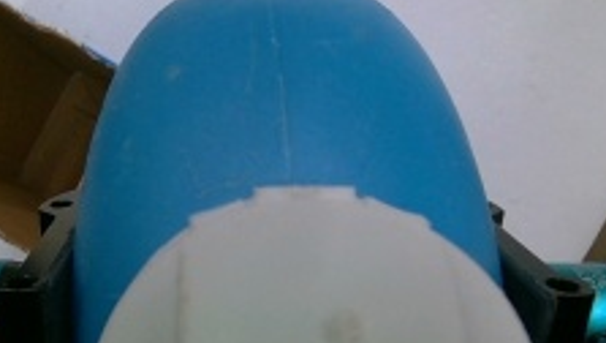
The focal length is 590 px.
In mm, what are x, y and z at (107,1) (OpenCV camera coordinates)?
(-150, -130, 443)

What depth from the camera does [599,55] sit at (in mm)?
455

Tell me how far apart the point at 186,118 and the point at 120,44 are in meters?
0.390

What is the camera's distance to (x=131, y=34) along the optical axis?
0.442m

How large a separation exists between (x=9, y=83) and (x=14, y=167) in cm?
8.4

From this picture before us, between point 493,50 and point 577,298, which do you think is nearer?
point 577,298

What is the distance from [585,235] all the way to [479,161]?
0.089 metres

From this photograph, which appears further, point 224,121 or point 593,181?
point 593,181

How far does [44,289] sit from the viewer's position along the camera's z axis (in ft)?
0.249

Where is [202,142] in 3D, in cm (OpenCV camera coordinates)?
(-1.4, -0.4, 7.9)

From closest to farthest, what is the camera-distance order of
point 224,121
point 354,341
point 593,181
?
1. point 354,341
2. point 224,121
3. point 593,181

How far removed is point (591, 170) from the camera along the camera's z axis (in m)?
0.450

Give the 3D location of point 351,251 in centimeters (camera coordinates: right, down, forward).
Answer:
(0.5, 0.9, 6.5)

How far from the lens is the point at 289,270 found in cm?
6.3

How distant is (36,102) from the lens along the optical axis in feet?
1.298

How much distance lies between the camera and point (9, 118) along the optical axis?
37.0 cm

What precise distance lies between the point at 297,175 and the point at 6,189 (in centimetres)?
35.8

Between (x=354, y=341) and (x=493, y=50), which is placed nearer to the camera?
(x=354, y=341)

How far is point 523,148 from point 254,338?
0.423 m

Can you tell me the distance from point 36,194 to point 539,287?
40.0 centimetres

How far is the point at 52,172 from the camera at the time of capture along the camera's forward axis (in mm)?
427

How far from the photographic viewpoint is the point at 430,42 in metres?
0.451

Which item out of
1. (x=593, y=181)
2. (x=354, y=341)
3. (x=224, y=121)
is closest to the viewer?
(x=354, y=341)
